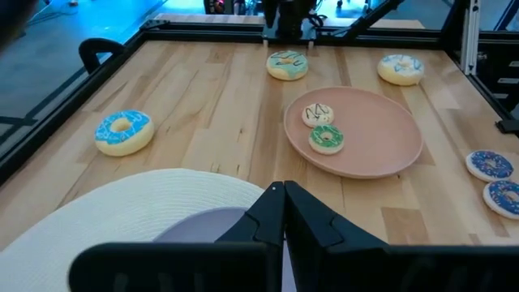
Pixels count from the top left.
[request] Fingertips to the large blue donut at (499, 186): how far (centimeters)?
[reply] 34.7 centimetres
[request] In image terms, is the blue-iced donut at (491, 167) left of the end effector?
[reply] no
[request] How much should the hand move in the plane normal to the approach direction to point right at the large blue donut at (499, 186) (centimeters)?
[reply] right by 27.8 centimetres; down by 9.5 centimetres
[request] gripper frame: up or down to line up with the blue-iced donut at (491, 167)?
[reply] down
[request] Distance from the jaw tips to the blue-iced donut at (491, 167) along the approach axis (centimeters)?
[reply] 21.1 centimetres
